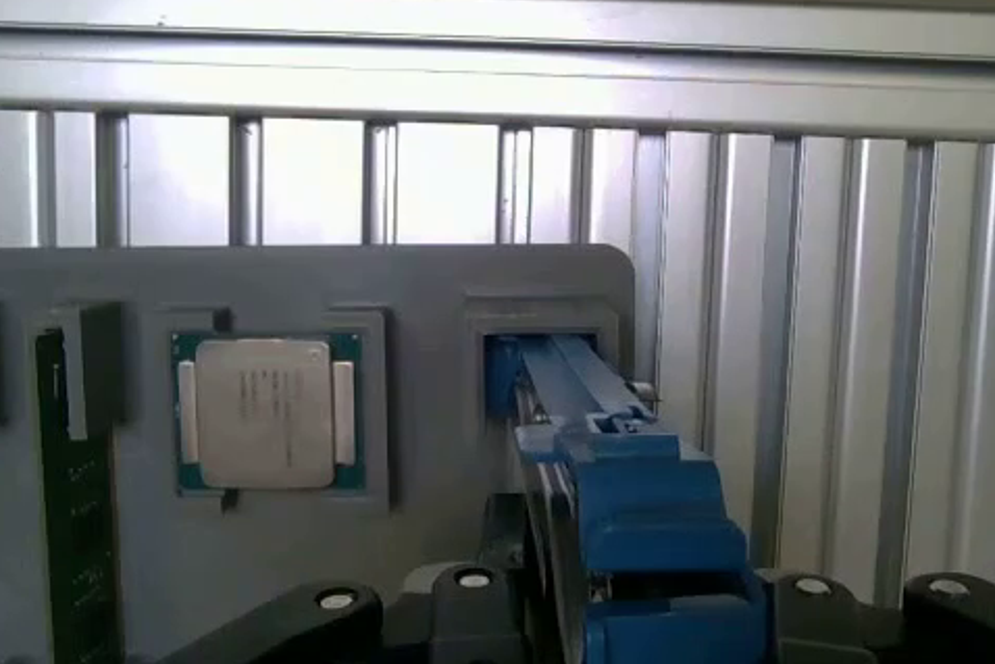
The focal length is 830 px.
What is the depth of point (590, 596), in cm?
11.1
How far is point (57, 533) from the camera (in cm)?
21.5
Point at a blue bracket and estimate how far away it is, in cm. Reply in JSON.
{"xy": [675, 652], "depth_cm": 9.9}
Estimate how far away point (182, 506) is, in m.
0.239
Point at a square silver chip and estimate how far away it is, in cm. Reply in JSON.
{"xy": [263, 388], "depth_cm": 22.3}
